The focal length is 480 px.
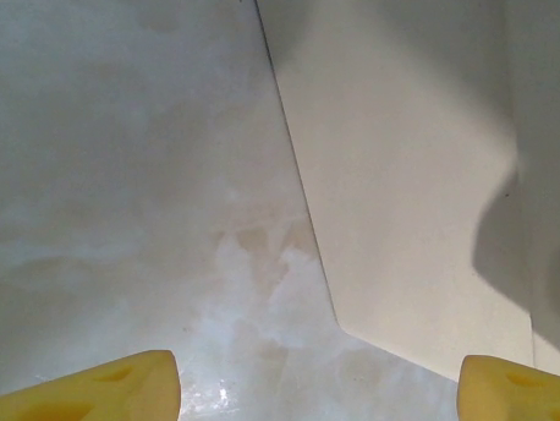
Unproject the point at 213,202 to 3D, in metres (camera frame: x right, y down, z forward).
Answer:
(-0.017, -0.002, 0.127)

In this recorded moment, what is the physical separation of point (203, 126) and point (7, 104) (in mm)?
43

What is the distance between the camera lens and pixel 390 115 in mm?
103

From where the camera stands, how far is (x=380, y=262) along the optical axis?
127mm

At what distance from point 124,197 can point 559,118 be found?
90mm

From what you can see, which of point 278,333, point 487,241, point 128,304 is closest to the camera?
point 487,241

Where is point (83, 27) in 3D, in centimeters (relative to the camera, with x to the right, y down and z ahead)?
(-4.1, -3.9, 10.4)

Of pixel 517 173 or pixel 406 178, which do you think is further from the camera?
pixel 406 178

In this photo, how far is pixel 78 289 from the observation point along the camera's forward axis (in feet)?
0.360

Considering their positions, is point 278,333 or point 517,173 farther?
point 278,333

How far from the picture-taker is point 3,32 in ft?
0.313

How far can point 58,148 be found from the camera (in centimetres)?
10.4

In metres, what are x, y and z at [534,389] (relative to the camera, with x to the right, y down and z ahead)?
(0.040, 0.028, 0.073)

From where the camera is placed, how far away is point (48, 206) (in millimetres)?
104

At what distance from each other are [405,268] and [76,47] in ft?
0.297

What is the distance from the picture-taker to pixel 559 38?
6.8 cm

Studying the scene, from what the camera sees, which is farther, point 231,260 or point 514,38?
point 231,260

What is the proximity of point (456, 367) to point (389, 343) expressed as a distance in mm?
24

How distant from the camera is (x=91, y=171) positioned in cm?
10.8

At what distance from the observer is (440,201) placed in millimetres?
101

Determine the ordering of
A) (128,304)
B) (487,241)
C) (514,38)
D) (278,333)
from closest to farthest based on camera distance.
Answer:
1. (514,38)
2. (487,241)
3. (128,304)
4. (278,333)

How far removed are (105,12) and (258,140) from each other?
48mm
